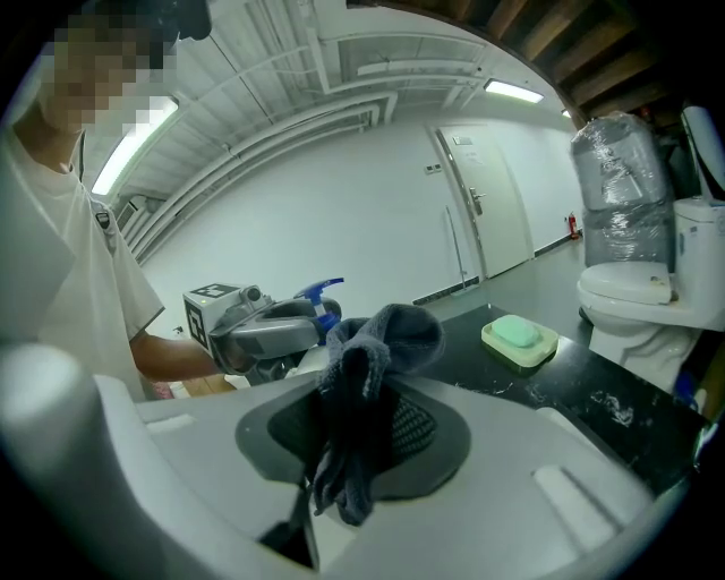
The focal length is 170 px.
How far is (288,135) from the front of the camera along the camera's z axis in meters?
1.366

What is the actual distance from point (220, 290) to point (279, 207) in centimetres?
199.0

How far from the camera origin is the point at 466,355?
261 millimetres

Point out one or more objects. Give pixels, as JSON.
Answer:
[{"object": "cloth", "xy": [380, 335]}]

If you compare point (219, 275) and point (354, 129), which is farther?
point (219, 275)

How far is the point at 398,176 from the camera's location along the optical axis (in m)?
1.741

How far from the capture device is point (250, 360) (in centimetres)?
17.3

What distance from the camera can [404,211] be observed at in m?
1.803

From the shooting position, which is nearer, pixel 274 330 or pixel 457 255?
pixel 274 330

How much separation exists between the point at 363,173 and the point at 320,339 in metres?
2.059

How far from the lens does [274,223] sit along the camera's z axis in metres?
1.825

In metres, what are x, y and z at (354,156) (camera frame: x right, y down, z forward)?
(-0.061, -1.469, 1.705)

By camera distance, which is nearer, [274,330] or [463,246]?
[274,330]

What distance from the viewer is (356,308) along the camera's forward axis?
6.456 feet

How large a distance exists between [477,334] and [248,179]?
2.590 m

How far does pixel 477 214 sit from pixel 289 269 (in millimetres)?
2359

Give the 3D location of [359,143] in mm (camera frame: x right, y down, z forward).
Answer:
(4, -1657, 1676)

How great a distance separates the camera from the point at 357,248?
1.870m
